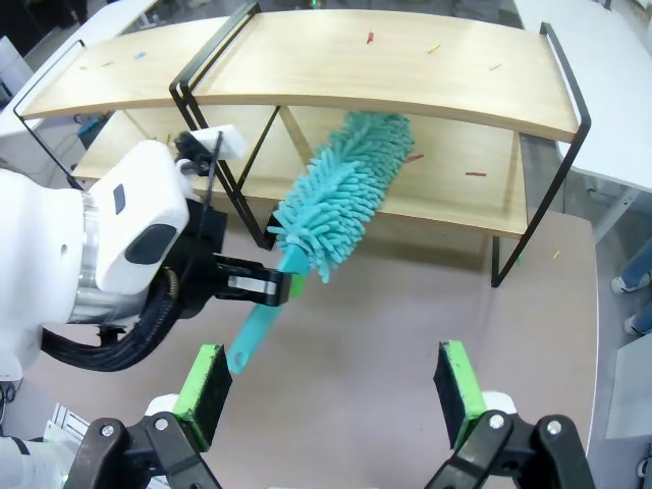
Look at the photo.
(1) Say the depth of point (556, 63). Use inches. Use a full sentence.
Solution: The distance from the camera to point (556, 63) is 12.7 inches.
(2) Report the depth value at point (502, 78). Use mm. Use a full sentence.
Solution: In this image, the depth of point (502, 78) is roughly 309 millimetres.
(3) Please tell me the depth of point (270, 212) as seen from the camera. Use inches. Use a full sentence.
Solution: Measured from the camera, point (270, 212) is 25.5 inches away.
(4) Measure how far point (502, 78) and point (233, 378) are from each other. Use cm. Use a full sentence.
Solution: From point (502, 78) to point (233, 378) it is 53.6 centimetres.
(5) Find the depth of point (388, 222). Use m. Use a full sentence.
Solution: In camera coordinates, point (388, 222) has a depth of 0.640 metres.
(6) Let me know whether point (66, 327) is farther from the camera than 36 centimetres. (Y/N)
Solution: Y.
